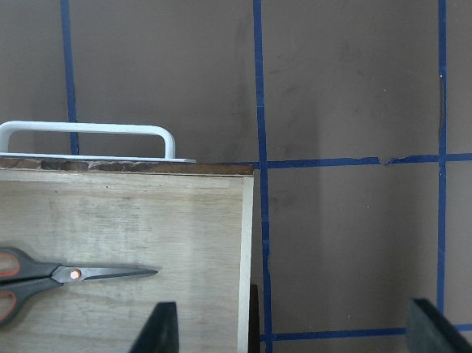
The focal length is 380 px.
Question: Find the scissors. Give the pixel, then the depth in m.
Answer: (66, 274), 0.365 metres

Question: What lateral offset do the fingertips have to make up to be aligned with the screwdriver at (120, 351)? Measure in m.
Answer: This image doesn't seem to have a screwdriver in it.

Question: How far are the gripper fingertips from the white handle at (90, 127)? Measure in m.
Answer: 0.269 metres

